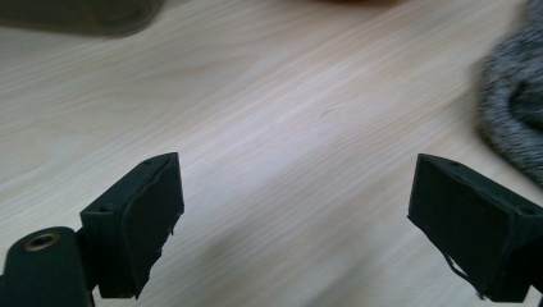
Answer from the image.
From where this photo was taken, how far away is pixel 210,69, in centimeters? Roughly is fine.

About 17 centimeters.

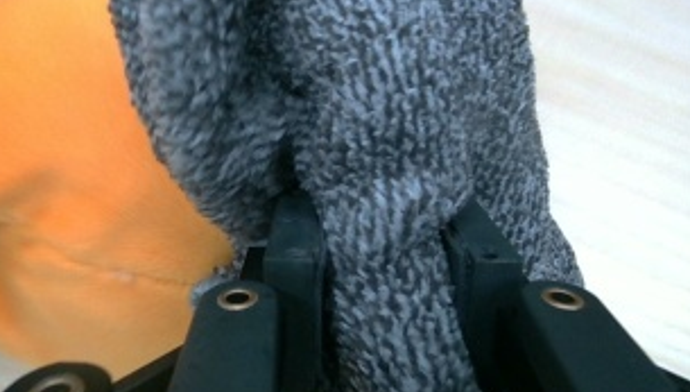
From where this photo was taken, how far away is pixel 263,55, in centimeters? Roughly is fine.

About 8 centimeters.

